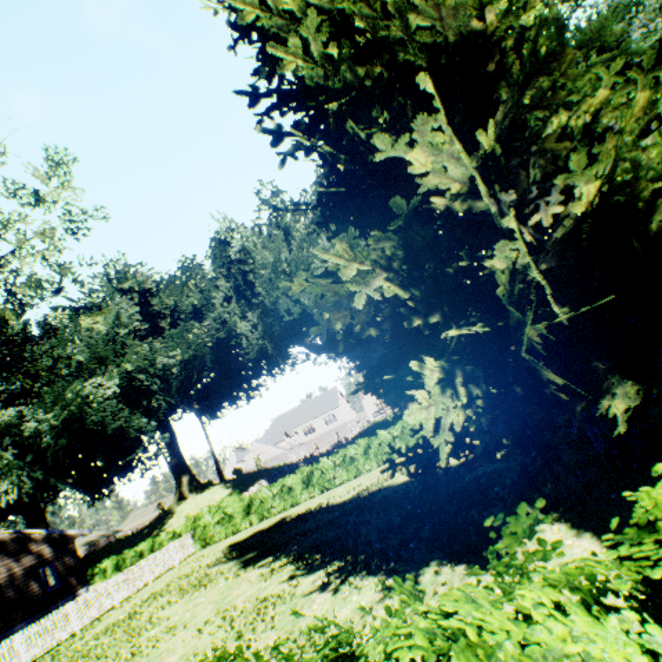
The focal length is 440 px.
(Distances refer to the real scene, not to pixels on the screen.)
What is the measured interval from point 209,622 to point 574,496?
30.7 ft

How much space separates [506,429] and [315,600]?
211 inches

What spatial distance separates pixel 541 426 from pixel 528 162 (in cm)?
455

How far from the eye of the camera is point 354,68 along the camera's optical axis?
8504mm

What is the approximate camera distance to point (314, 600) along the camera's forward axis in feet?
29.5

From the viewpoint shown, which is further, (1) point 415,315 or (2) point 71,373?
(2) point 71,373

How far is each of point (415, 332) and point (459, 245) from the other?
2.87 m

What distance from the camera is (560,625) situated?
4.19 ft

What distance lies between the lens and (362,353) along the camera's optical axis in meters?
11.3

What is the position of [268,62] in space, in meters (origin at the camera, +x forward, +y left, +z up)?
(9.26, 1.26, 5.44)

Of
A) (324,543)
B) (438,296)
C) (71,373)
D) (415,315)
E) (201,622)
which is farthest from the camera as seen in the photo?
(71,373)

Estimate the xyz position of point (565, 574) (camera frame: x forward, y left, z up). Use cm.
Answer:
(187, -102, -106)

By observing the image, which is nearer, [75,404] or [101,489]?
[75,404]

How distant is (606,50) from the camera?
27.6 meters

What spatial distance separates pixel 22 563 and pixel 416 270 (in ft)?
109

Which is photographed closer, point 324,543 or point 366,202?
point 366,202

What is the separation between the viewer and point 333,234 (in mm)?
11202

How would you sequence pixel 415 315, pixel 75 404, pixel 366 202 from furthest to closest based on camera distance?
pixel 75 404
pixel 366 202
pixel 415 315

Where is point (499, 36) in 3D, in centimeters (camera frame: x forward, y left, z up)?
(744, -277, 481)

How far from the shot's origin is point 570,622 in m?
1.49

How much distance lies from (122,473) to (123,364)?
10252 mm

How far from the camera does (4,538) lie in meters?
27.6

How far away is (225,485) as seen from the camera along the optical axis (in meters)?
52.3
